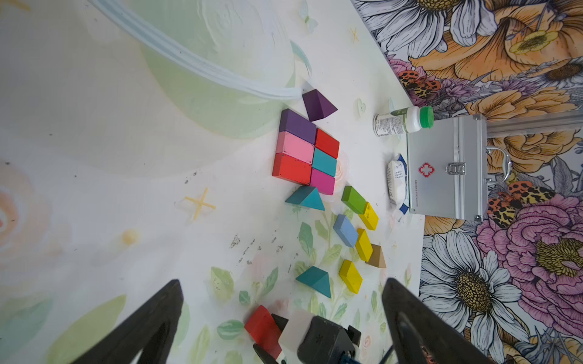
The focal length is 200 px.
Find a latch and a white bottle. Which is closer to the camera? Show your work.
Latch: at (456, 168), depth ≈ 53.1 cm
White bottle: at (411, 119), depth ≈ 41.1 cm
Compare the depths: 41.1 < 53.1
Closer to the camera: white bottle
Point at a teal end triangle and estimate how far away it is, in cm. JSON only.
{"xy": [314, 278], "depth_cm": 29.8}
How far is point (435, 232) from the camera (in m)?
0.76
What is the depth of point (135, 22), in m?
0.18
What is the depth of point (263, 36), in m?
0.27
